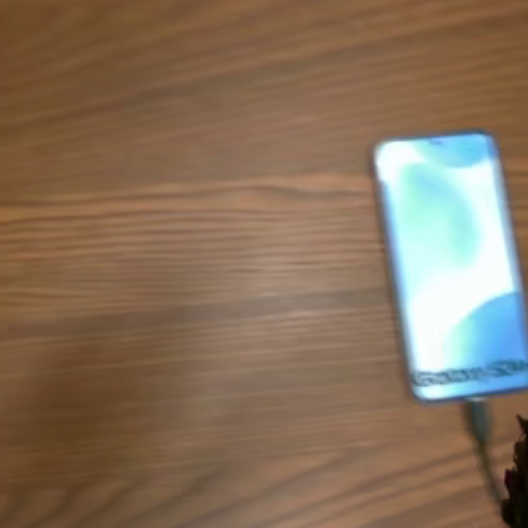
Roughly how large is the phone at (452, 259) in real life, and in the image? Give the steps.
Actual size ≈ 15.7 cm
Opposite edges: (432, 136), (475, 395)
Apparent size = sqrt((475 - 432)^2 + (395 - 136)^2) = 263 px
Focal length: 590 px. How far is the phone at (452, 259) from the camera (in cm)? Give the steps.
Depth = focal length * actual size / apparent size = 590 * 15.7 / 263 = 35.2 cm
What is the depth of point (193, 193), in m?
0.353
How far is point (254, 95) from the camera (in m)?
0.366
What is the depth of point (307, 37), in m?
0.375
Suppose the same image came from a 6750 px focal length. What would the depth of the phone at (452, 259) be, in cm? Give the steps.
Depth = focal length * actual size / apparent size = 6750 * 15.7 / 263 = 402.9 cm
